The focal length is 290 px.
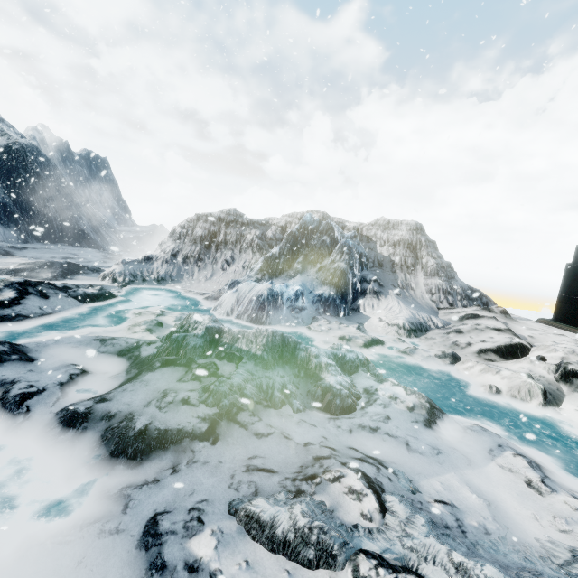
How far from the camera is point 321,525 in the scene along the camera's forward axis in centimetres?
290

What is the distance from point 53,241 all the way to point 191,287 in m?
22.5

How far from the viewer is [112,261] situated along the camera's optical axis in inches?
953

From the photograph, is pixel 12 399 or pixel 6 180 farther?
pixel 6 180

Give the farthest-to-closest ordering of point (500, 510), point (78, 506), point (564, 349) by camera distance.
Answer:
1. point (564, 349)
2. point (500, 510)
3. point (78, 506)

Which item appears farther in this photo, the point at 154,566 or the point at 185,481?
the point at 185,481

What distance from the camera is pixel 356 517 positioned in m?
3.20

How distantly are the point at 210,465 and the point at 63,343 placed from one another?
575 centimetres

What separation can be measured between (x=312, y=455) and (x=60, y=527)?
2970 mm

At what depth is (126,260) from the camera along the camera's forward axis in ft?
55.9

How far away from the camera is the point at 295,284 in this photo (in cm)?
1435

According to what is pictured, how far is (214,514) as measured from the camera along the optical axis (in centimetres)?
312

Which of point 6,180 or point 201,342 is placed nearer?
point 201,342

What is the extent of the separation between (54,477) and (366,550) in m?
3.87

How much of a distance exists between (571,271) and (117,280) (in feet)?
72.6

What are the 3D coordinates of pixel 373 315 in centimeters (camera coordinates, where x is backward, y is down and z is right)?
(-1341, 124, 392)

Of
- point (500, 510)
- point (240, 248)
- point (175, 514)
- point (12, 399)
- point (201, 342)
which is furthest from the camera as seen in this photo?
point (240, 248)

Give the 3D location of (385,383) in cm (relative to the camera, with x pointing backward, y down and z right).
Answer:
(-652, 213, 217)

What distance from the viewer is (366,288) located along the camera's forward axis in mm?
14969

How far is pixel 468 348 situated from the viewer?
984 cm

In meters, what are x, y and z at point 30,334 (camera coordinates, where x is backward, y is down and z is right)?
(-7.95, 1.25, -7.12)

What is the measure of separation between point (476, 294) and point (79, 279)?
860 inches

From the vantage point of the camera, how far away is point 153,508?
3.17m
